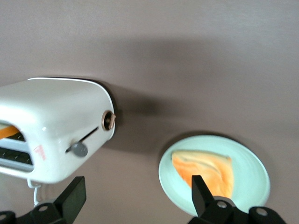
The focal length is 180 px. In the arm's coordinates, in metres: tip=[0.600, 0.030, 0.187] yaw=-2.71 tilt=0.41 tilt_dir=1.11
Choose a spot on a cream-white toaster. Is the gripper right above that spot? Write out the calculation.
Cream-white toaster: pixel (52, 126)
Where the gripper would land: (180, 103)
Gap right in the image ~ -0.139 m
Gap up in the image ~ 0.007 m (measured parallel to the ground, though from here the point appears below the landing spot)
Image right, in the arm's axes = (cos(yaw), sin(yaw)) = (cos(-2.71), sin(-2.71)) = (-0.908, -0.418)
Image up, in the arm's axes = (-sin(yaw), cos(yaw)) = (0.418, -0.908)
Move = gap right * image right + gap up * image up = -0.139 * (-0.908, -0.418) + 0.007 * (0.418, -0.908) = (0.129, 0.052) m
New position = tip + move = (0.600, 0.030) + (0.129, 0.052) = (0.729, 0.082) m
Distance to move = sqrt(0.129**2 + 0.052**2) = 0.139 m
Lined up (within 0.02 m)? 0.139 >= 0.02, so no
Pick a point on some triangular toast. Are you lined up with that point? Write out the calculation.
Triangular toast: pixel (205, 170)
Where the gripper would land: (180, 103)
Gap right in the image ~ 0.056 m
Gap up in the image ~ -0.108 m
Image right, in the arm's axes = (cos(yaw), sin(yaw)) = (cos(-2.71), sin(-2.71)) = (-0.908, -0.418)
Image up, in the arm's axes = (-sin(yaw), cos(yaw)) = (0.418, -0.908)
Move = gap right * image right + gap up * image up = 0.056 * (-0.908, -0.418) + (-0.108) * (0.418, -0.908) = (-0.096, 0.075) m
New position = tip + move = (0.600, 0.030) + (-0.096, 0.075) = (0.504, 0.105) m
Distance to move = sqrt((-0.096)**2 + 0.075**2) = 0.122 m
Lined up (within 0.02 m)? 0.122 >= 0.02, so no
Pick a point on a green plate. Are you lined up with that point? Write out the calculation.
Green plate: pixel (252, 187)
Where the gripper would land: (180, 103)
Gap right in the image ~ 0.143 m
Gap up in the image ~ -0.152 m
Image right, in the arm's axes = (cos(yaw), sin(yaw)) = (cos(-2.71), sin(-2.71)) = (-0.908, -0.418)
Image up, in the arm's axes = (-sin(yaw), cos(yaw)) = (0.418, -0.908)
Move = gap right * image right + gap up * image up = 0.143 * (-0.908, -0.418) + (-0.152) * (0.418, -0.908) = (-0.193, 0.078) m
New position = tip + move = (0.600, 0.030) + (-0.193, 0.078) = (0.407, 0.108) m
Distance to move = sqrt((-0.193)**2 + 0.078**2) = 0.208 m
Lined up (within 0.02 m)? 0.208 >= 0.02, so no
